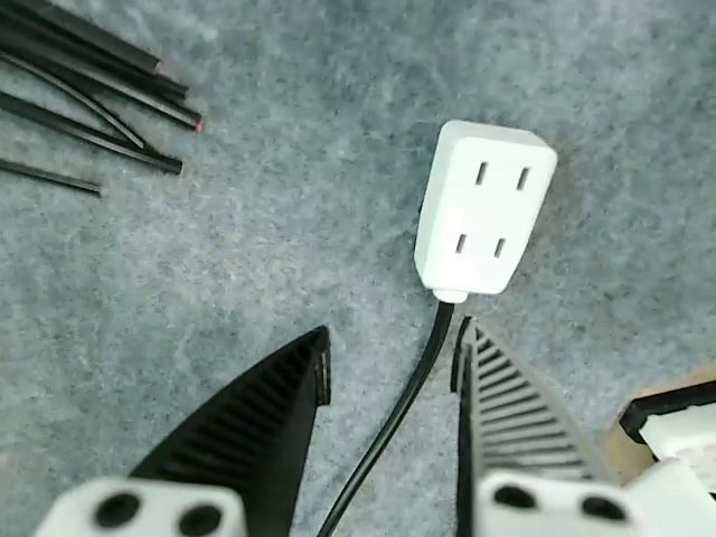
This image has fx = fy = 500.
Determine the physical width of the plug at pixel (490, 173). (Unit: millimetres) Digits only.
32
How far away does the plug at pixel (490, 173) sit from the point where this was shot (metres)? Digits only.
0.14
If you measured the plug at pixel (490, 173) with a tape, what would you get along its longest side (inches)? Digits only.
2
